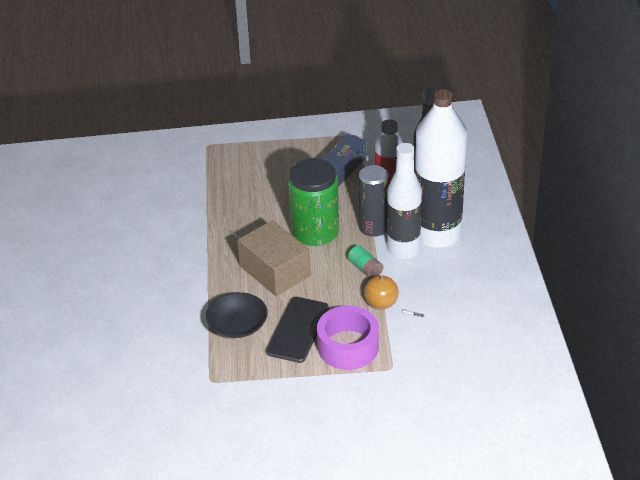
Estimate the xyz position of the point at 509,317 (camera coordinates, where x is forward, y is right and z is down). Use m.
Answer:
(2.354, 0.326, 0.133)

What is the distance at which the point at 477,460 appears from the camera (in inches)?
83.71

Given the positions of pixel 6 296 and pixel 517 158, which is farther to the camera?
pixel 517 158

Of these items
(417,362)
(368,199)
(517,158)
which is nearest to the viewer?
(417,362)

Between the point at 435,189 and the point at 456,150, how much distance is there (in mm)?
89

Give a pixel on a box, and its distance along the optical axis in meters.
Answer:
(274, 257), 2.386 meters

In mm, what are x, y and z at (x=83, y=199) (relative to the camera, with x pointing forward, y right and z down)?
(2619, -453, -78)

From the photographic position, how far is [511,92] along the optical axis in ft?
13.988

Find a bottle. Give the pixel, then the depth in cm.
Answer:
[404,206], 238.7 cm

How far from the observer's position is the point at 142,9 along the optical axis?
4.676 meters

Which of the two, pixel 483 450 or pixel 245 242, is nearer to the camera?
pixel 483 450

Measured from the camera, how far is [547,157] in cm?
290.8

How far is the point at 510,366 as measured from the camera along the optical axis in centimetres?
227.0

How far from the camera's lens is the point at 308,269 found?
242.8 cm

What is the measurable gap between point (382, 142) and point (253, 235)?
31.3cm

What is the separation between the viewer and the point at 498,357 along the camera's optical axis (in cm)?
228.6

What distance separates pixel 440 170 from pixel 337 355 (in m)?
0.377

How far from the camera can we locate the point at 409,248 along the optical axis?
8.056 feet

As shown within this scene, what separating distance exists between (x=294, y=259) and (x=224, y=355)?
214mm
